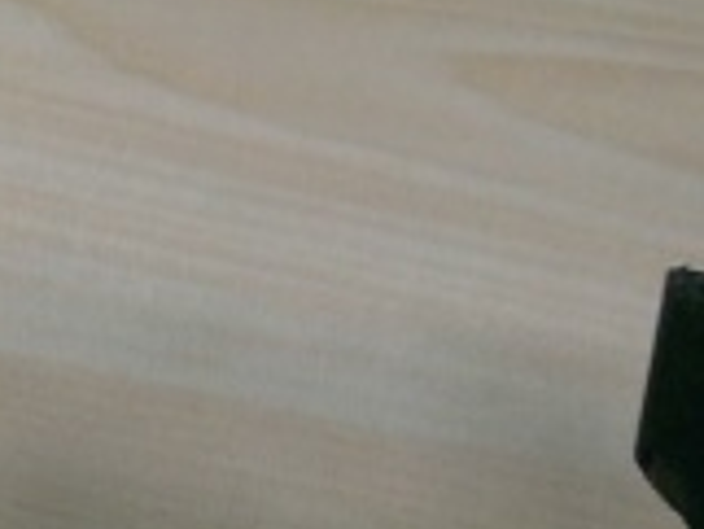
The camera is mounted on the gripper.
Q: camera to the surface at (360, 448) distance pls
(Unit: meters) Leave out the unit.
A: 0.13
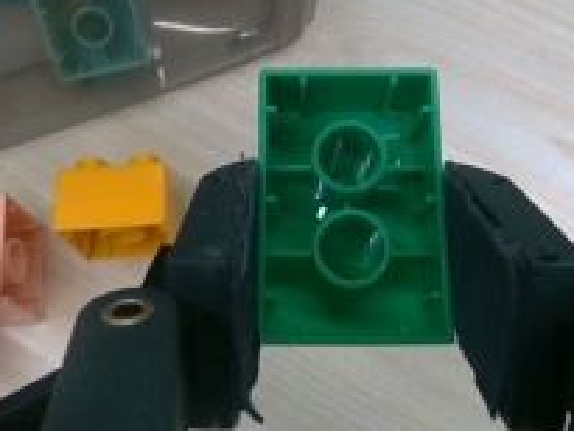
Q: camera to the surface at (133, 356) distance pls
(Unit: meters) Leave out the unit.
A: 0.06
